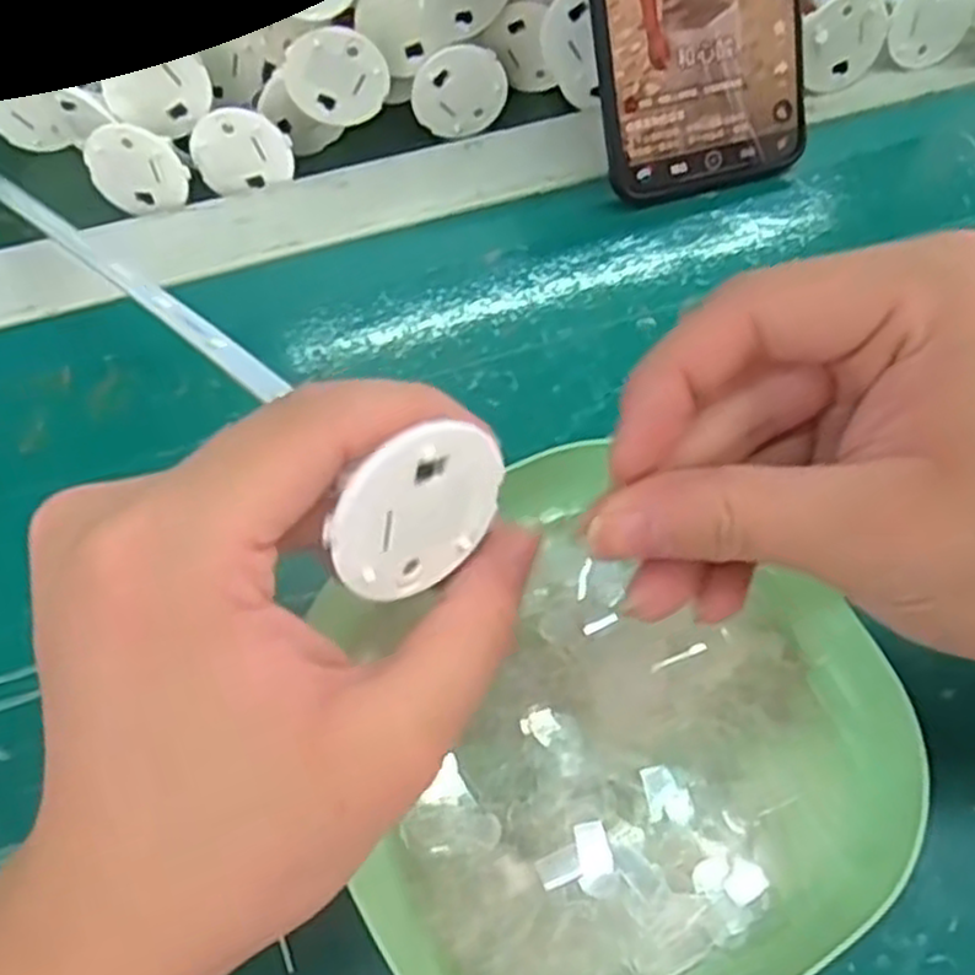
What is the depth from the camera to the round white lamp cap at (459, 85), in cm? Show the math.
Edge pixels: (411, 91), (508, 91)
Real size across the view ~ 3.9 cm
Apparent size = 508 - 411 = 97 px
Focal length ~ 910 px
Depth = focal length * real size / apparent size = 910 * 3.9 / 97 = 36.6 cm
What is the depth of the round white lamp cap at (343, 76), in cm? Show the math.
Edge pixels: (282, 76), (390, 77)
Real size across the view ~ 4.2 cm
Apparent size = sqrt((390 - 282)**2 + (77 - 76)**2) = 108 px
Depth = focal length * real size / apparent size = 910 * 4.2 / 108 = 35.4 cm
